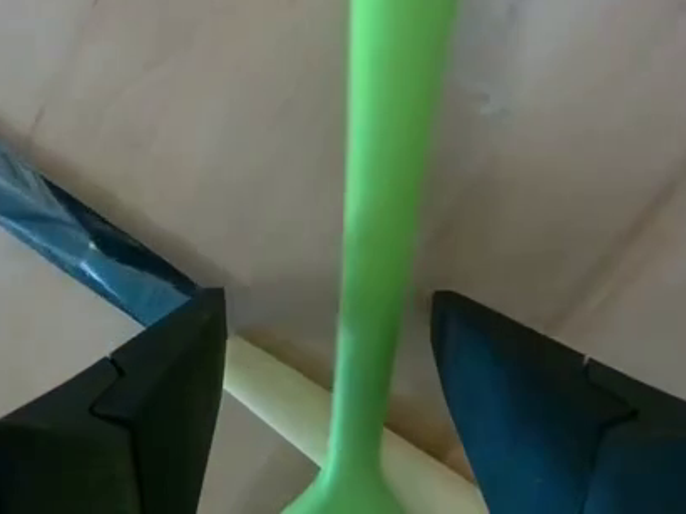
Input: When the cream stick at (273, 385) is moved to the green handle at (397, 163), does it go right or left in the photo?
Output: right
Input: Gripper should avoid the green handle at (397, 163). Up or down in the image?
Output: down
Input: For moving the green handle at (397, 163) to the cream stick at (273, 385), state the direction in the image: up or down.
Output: down
